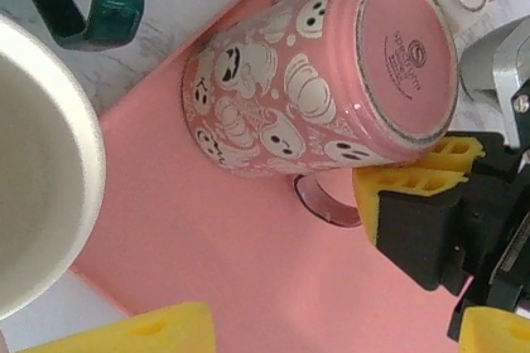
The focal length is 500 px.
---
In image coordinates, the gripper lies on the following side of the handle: right.
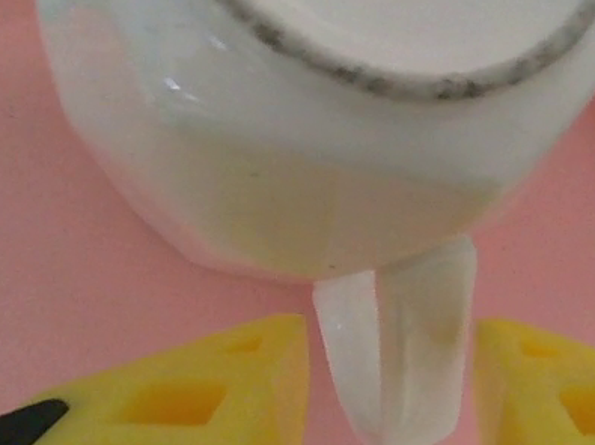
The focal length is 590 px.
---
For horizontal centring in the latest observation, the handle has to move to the left.
